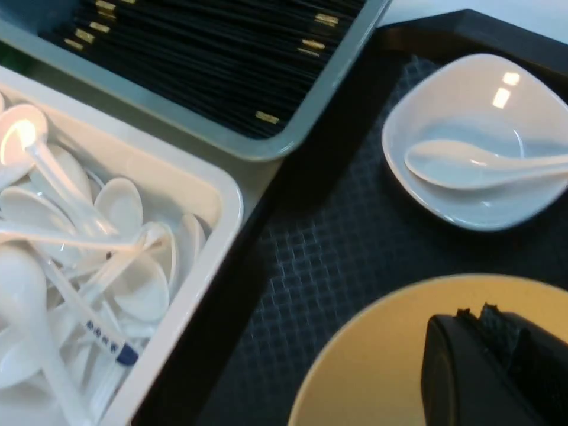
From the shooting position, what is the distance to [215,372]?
39.2cm

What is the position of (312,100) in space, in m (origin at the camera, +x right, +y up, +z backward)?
(0.019, 0.075, -0.360)

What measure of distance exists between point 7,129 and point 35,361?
6.87 inches

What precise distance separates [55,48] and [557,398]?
1.340 ft

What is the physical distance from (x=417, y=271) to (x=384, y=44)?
198mm

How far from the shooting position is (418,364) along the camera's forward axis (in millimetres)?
355

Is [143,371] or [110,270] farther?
[110,270]

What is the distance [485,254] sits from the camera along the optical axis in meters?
0.397

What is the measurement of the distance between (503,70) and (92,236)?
334 mm

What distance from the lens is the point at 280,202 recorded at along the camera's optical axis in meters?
0.429

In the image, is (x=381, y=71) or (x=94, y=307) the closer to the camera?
(x=94, y=307)

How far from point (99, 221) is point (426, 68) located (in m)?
0.293

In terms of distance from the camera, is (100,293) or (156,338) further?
(100,293)

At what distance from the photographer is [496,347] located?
0.336 ft

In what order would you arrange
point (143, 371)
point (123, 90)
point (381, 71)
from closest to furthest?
point (143, 371)
point (123, 90)
point (381, 71)

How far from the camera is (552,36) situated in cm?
45.8

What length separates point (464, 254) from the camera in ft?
1.309

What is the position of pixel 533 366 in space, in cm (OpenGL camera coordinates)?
(4.4, -2.7, -9.6)

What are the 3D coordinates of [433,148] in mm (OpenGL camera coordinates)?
(116, 50, -418)

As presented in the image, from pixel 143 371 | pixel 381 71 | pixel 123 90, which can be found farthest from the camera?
pixel 381 71

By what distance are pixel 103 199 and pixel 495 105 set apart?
0.313 meters

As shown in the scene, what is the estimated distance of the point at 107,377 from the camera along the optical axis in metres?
0.370

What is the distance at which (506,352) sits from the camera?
0.101 metres
